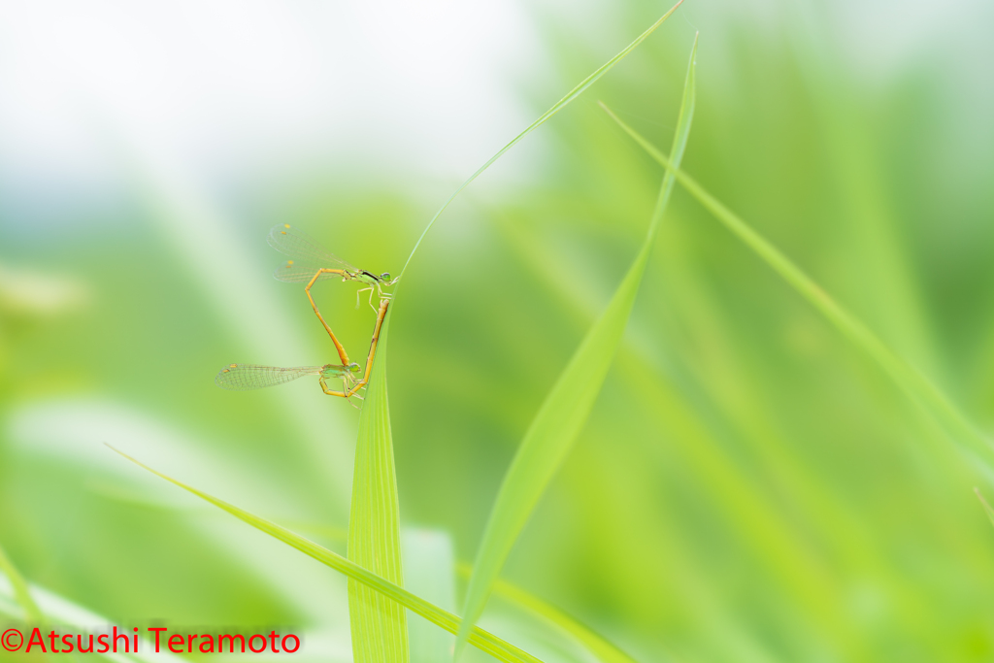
Tell me the distance from the viewpoint to the damselfly @ [287, 375]. Reply in plain English. Answer: That's 0.099 m.
Along the viewing direction, how far away is the mating damselfly pair @ [309, 274]? Reply in plain English. Answer: That's 0.096 m.
